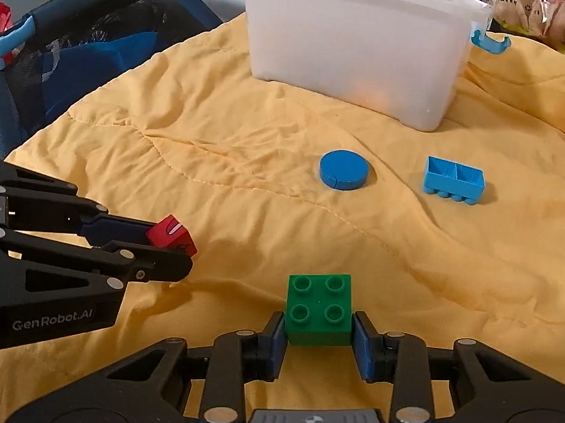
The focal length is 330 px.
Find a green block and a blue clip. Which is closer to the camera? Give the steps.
Green block: at (319, 302), depth: about 13.6 cm
Blue clip: at (480, 39), depth: about 23.2 cm
Comparison: 13.6 < 23.2
Answer: green block
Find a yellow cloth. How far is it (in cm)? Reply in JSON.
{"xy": [216, 148], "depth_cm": 27.0}
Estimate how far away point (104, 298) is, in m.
0.096
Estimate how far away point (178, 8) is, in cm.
60.8
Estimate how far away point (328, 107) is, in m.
0.318
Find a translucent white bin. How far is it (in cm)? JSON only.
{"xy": [382, 43], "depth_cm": 26.1}
